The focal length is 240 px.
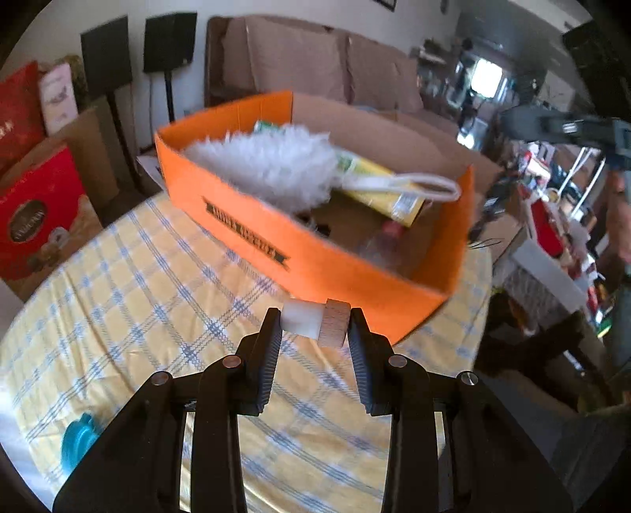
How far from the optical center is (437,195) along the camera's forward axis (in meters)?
0.23

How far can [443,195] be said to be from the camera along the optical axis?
0.23 m

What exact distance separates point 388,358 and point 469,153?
0.55 metres

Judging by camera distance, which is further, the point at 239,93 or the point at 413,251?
the point at 239,93

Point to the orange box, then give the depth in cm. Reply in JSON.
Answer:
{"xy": [252, 237], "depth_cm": 19.3}

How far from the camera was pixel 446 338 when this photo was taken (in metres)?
0.20

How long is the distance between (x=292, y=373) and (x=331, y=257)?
0.313 ft

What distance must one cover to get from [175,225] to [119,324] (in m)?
0.13

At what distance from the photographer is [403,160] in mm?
319

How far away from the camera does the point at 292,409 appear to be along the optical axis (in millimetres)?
153

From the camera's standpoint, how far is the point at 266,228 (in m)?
0.17

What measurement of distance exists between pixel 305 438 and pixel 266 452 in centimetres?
3.1

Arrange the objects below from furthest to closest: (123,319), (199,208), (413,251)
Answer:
(413,251) > (199,208) > (123,319)

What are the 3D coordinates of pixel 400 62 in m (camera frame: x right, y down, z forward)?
(0.646, -1.431, 1.308)

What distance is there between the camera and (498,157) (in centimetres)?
145.9

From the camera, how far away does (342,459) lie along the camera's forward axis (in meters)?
0.13

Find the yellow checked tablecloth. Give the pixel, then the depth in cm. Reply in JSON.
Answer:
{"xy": [138, 300], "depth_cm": 18.3}

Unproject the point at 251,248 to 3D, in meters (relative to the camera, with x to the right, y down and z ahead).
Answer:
(-0.053, -0.005, 0.207)

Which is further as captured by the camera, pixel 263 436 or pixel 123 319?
pixel 123 319
